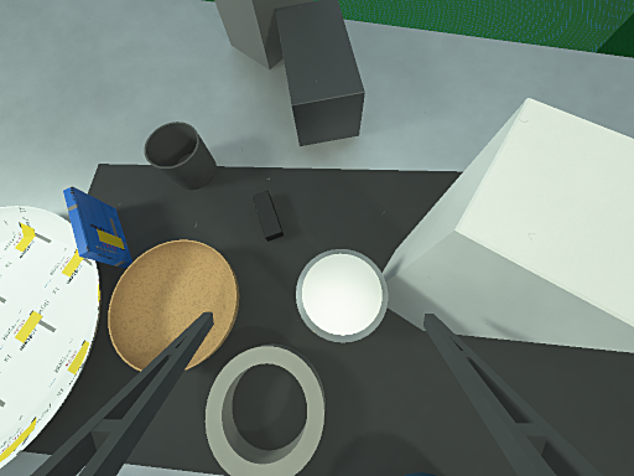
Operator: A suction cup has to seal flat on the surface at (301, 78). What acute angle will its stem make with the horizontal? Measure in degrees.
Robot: 90 degrees
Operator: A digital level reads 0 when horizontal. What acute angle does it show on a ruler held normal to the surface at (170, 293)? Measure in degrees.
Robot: 90 degrees
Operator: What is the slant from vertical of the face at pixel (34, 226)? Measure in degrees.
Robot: 47 degrees
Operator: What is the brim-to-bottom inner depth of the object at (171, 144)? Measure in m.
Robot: 0.05m
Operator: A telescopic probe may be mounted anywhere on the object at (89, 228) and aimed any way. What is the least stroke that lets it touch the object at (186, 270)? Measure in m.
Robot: 0.03m
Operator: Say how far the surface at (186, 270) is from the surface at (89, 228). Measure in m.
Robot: 0.10m
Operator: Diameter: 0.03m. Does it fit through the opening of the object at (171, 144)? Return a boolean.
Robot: True
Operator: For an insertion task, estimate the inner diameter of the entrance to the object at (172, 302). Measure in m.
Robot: 0.12m
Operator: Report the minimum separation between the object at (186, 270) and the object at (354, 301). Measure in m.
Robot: 0.07m
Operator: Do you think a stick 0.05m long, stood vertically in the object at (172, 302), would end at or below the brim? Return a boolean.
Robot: False
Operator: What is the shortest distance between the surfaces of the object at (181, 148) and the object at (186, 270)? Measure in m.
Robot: 0.08m
